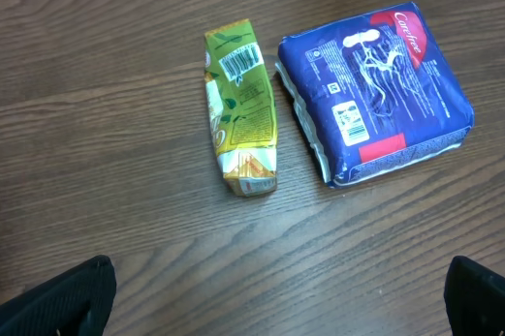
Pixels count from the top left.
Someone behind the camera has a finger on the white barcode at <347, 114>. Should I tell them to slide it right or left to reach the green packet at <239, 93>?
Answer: left
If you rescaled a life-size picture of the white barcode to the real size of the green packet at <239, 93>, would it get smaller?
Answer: no
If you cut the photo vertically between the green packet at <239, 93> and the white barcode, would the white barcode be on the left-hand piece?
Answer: no
